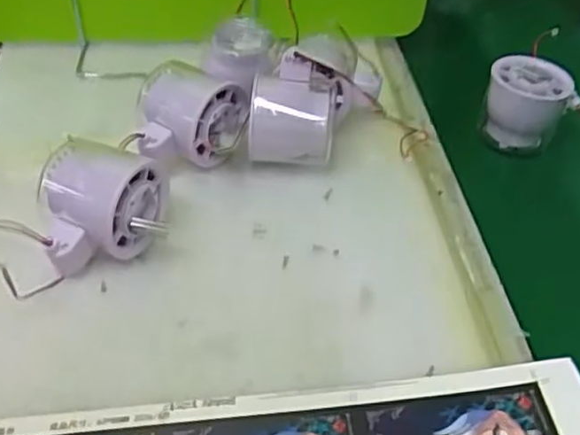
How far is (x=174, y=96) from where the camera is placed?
0.459 metres

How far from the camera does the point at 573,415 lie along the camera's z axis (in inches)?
12.99

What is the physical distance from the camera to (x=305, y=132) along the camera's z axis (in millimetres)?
454

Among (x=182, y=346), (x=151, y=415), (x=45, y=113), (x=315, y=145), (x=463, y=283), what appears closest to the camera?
(x=151, y=415)

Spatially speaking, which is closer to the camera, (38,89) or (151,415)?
(151,415)

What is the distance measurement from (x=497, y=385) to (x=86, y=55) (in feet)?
1.366

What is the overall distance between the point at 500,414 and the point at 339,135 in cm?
24.0

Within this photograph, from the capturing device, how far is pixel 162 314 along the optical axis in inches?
14.59

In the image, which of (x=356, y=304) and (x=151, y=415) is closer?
(x=151, y=415)

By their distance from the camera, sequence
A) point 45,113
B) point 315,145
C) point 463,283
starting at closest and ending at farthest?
point 463,283, point 315,145, point 45,113

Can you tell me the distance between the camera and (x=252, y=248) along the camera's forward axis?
414 millimetres

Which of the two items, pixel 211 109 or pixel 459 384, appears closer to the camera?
pixel 459 384

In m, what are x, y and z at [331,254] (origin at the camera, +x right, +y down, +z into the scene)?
(0.025, 0.023, 0.417)

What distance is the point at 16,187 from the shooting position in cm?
43.7

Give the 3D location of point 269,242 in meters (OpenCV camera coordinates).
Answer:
(-0.013, 0.015, 0.423)

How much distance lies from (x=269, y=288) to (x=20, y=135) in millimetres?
235

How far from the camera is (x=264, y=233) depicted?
43.1 cm

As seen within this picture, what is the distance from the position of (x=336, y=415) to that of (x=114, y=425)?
0.105 metres

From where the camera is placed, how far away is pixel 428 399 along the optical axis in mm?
336

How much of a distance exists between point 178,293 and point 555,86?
315 millimetres

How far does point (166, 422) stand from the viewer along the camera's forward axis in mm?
320

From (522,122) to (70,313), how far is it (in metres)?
0.350

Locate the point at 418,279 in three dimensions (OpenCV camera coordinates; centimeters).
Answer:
(7.4, 3.6, 39.6)
